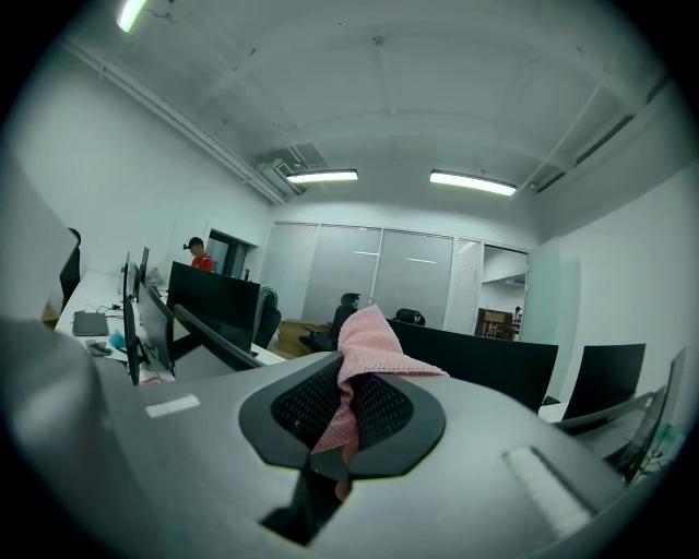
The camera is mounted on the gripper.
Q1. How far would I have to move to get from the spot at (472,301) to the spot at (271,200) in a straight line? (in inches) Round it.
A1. 175 inches

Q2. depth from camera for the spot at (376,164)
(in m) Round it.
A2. 2.80 metres

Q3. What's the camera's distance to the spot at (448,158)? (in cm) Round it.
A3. 218 centimetres

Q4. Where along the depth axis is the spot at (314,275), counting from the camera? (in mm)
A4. 2898 millimetres

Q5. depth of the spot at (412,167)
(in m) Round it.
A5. 2.64 metres

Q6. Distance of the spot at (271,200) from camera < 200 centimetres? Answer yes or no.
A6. no

